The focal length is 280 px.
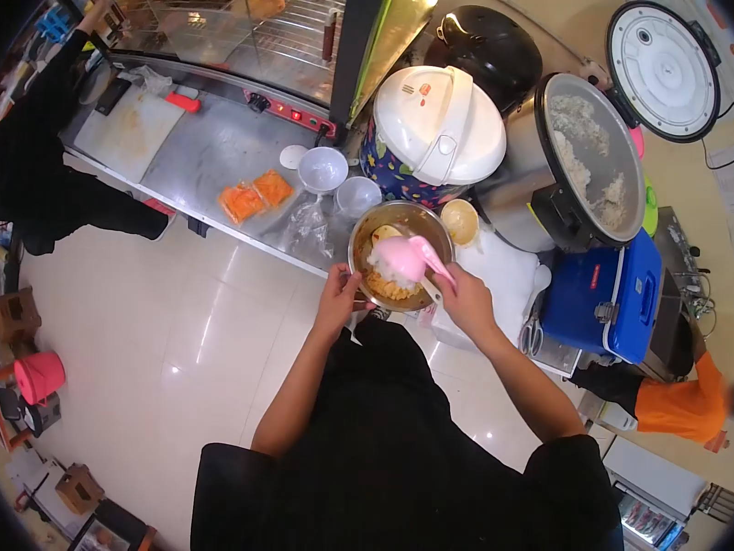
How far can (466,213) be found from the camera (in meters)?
0.610

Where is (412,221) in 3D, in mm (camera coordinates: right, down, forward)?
(94, -113, 577)

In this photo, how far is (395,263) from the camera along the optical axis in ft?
1.600

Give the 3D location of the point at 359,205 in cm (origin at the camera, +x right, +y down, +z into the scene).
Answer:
(-1.4, -13.6, 53.9)

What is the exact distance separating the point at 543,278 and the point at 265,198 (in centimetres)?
73.6

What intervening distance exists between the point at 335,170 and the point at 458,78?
318mm

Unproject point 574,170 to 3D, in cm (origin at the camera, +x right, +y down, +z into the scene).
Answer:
(52.3, -26.9, 53.8)

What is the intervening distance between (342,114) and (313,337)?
1.269 ft

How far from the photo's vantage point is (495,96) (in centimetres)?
49.9

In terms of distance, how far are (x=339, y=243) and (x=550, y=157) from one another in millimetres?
439

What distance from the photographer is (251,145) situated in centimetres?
56.5

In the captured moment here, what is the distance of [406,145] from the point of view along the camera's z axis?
1.351ft

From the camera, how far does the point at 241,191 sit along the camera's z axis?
1.743 feet

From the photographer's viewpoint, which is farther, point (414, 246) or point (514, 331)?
point (514, 331)

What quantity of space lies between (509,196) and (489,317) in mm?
303

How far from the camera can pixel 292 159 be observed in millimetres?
567

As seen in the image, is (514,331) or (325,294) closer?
(325,294)

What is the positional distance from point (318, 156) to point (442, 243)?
0.317 m

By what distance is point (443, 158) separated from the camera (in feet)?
1.293

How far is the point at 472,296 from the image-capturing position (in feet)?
1.392
